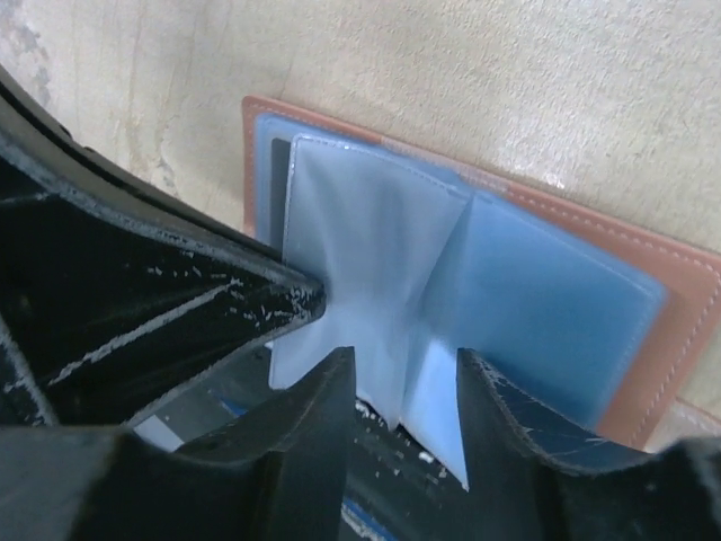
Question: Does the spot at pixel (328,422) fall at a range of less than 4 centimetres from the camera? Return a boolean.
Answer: False

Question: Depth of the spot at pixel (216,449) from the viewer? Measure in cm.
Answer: 7 centimetres

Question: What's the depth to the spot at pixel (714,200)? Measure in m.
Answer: 0.10 metres

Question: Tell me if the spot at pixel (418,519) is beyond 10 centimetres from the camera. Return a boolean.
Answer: True

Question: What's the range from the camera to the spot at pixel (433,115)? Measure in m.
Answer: 0.14 metres

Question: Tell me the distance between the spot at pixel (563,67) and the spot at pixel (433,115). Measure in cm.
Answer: 4 centimetres

